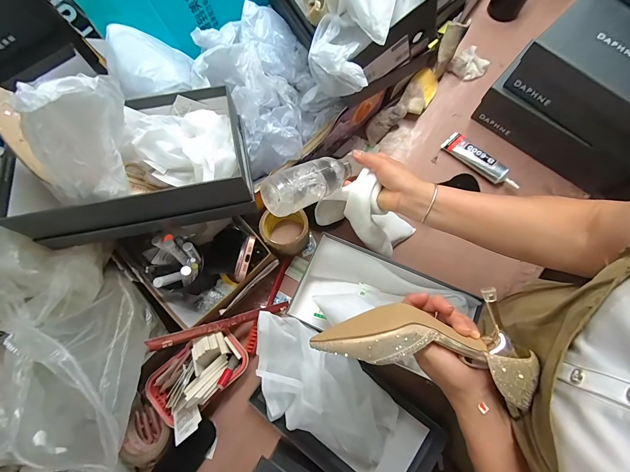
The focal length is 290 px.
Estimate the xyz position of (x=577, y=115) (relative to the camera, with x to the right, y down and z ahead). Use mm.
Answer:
(471, -216, 527)

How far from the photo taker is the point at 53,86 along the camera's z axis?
0.894ft

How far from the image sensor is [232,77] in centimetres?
52.8

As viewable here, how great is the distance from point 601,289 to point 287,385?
40.8 centimetres

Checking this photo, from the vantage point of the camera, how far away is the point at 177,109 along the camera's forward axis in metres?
0.436

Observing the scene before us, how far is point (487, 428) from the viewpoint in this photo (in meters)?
0.291

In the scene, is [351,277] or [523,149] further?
[523,149]

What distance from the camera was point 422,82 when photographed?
0.672m

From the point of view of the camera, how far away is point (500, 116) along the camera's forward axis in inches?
24.63

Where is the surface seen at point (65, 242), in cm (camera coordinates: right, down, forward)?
(-35.8, 0.9, 42.1)

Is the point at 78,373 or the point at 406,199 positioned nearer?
the point at 78,373

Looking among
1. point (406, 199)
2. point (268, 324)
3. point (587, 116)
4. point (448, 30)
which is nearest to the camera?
point (406, 199)

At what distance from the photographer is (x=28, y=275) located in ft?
1.256

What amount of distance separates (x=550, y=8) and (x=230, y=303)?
1055mm

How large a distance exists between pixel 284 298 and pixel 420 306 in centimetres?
29.7

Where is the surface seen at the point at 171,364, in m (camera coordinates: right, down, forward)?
(-0.248, 0.221, 0.507)

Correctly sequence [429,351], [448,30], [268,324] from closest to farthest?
[429,351], [268,324], [448,30]

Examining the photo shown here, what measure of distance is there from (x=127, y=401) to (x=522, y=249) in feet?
1.789

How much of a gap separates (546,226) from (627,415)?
217 millimetres

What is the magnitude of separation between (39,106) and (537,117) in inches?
30.02

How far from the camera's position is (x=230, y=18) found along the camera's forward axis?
0.551 meters

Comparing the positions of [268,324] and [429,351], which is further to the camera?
[268,324]

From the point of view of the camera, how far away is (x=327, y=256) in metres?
0.545
